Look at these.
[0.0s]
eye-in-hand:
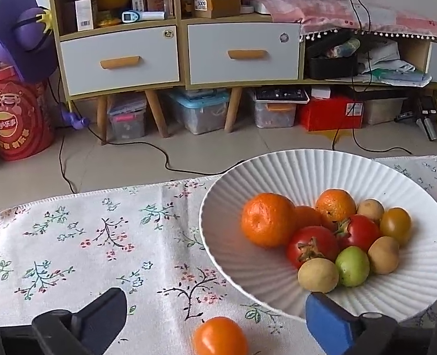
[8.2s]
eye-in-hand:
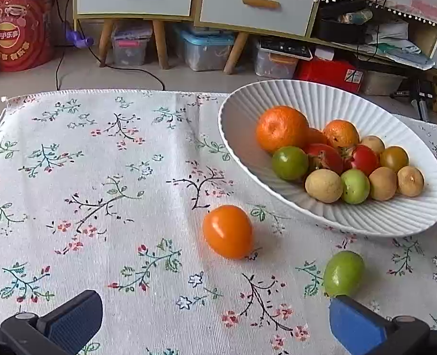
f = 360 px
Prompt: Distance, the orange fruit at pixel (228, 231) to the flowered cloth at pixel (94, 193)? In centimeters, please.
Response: 10.9

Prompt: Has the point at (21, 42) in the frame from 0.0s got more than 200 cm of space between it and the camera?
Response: no

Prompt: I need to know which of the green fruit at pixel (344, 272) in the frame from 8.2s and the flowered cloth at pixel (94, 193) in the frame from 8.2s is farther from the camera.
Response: flowered cloth

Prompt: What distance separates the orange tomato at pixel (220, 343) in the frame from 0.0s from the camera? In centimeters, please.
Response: 19.5

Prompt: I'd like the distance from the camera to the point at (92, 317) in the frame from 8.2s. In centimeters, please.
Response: 11.6

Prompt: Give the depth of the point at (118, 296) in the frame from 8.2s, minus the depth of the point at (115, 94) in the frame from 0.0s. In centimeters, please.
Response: -94.0

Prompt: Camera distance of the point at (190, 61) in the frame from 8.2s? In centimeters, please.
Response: 118.7

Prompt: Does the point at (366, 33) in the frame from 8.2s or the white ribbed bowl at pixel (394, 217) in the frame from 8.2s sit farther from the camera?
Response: point at (366, 33) in the frame from 8.2s

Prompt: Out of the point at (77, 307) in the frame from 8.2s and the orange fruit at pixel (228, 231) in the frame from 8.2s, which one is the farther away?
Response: orange fruit at pixel (228, 231) in the frame from 8.2s

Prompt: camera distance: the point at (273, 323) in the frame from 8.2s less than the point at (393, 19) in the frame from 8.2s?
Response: yes

